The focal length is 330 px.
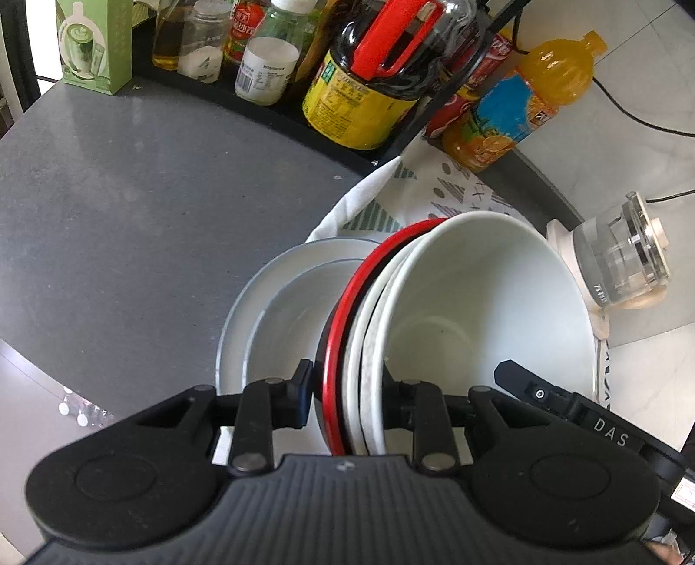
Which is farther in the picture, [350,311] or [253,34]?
[253,34]

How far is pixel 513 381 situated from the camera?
15.9 cm

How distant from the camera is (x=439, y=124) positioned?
1.251ft

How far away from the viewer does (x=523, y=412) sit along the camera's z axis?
79 mm

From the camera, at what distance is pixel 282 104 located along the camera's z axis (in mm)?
304

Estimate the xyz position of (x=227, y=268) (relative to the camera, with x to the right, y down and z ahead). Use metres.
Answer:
(-0.093, -0.017, 0.245)

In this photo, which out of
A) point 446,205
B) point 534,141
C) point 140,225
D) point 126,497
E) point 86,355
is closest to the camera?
point 126,497

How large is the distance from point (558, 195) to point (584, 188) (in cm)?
5.7

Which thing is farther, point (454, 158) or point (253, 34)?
point (454, 158)

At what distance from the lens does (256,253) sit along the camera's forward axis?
25.9 cm

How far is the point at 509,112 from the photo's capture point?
312mm

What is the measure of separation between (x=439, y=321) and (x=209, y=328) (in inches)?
6.43

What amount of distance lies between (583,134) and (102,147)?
632 mm

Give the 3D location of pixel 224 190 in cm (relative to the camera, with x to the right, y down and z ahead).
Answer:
(-10.5, -8.9, 26.2)

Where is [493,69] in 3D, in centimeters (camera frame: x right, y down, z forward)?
(18.4, -27.1, 29.5)

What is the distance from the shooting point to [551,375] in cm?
15.8

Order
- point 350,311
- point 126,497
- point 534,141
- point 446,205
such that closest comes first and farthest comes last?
1. point 126,497
2. point 350,311
3. point 446,205
4. point 534,141

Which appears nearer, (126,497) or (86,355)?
(126,497)

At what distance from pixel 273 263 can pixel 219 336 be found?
73 millimetres

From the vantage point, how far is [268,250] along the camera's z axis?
0.263m

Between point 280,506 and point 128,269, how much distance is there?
0.232 meters

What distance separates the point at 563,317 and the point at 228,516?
7.29 inches

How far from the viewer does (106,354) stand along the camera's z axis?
0.186 meters
